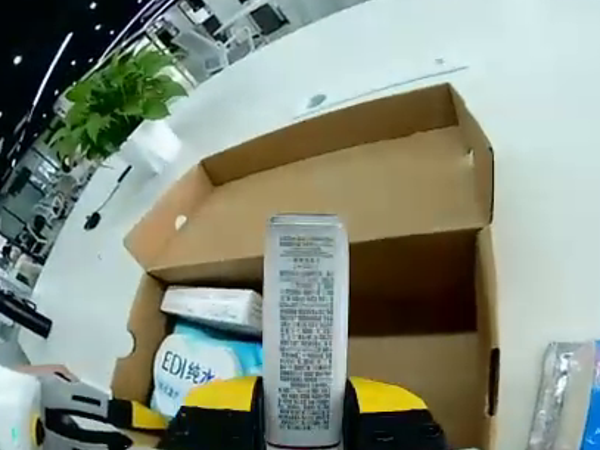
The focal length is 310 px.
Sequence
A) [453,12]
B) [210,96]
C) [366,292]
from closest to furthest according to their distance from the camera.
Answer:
1. [366,292]
2. [453,12]
3. [210,96]

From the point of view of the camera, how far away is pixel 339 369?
91 millimetres

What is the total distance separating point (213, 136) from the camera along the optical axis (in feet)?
2.211

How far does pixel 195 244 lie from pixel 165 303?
68 mm

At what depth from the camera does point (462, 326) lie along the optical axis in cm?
18.9

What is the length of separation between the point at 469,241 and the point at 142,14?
19.859 feet

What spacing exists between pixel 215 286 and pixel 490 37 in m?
0.540

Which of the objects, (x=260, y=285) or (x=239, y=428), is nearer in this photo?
(x=239, y=428)

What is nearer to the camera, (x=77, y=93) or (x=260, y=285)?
(x=260, y=285)

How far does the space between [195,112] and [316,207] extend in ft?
2.769

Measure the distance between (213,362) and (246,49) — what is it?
10.174 ft

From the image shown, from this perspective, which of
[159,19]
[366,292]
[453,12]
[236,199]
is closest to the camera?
[366,292]

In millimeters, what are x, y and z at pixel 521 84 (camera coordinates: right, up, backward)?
(274, 178, -284)

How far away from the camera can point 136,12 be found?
3.914 meters

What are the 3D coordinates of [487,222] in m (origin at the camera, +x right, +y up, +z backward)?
(0.094, 0.003, -0.136)

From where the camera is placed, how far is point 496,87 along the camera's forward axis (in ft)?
0.999

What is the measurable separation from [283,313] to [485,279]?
0.097 m

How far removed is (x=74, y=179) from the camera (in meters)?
4.059

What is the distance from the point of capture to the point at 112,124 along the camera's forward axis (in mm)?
586

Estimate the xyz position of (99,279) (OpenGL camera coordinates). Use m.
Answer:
(-0.464, -0.121, -0.602)

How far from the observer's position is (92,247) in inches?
30.51

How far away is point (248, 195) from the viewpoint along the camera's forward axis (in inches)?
12.11

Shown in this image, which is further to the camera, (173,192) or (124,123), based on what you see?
(124,123)
